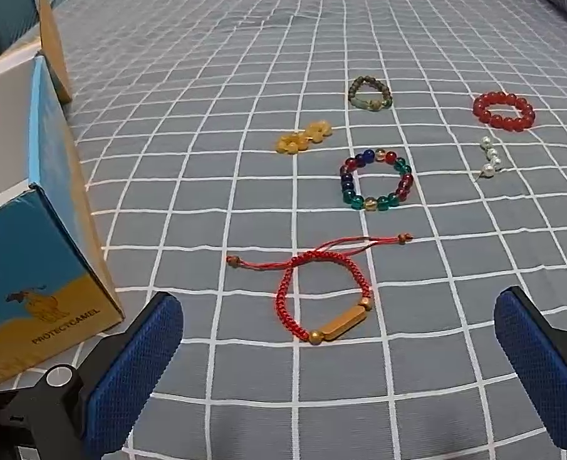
- distance camera the spot at 513,380
- The spot at 513,380 sits about 17.3 cm away.
- distance camera the spot at 422,0
- The spot at 422,0 sits about 72.1 cm away.
- distance camera the spot at 541,242
- The spot at 541,242 sits about 24.0 cm away.
